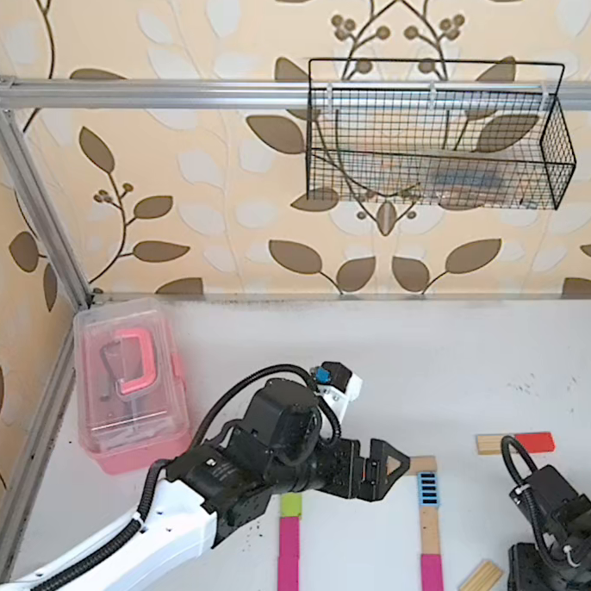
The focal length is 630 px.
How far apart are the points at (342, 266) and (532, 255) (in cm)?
35.8
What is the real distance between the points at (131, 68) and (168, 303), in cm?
44.2
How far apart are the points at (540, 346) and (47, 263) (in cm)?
91.6
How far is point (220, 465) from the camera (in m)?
0.589
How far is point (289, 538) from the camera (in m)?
0.917
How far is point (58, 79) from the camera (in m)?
0.938
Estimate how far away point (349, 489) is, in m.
0.685
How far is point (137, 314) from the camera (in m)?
1.083
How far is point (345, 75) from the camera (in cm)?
92.5
